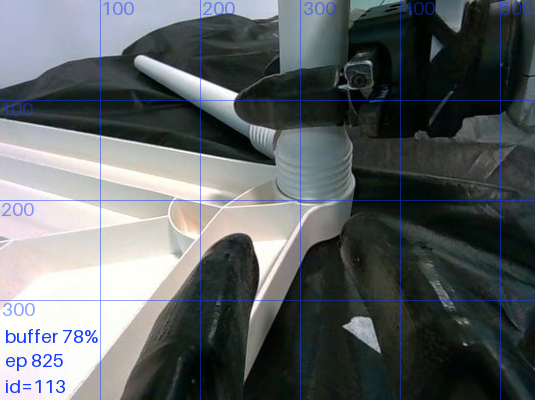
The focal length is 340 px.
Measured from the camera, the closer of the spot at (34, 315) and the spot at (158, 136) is the spot at (34, 315).
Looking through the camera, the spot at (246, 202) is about 21.4 cm away.
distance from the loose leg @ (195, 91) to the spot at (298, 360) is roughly 28.9 cm
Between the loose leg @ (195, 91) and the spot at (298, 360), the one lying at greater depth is the loose leg @ (195, 91).
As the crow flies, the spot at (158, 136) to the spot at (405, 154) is 22.5 cm.
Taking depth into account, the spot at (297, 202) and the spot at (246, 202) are 3.4 cm apart.
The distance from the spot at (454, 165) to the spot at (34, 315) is 29.1 cm.
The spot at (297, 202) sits 20.0 cm from the camera.
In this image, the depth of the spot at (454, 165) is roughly 24.4 cm.
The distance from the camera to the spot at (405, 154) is 26.2 cm.
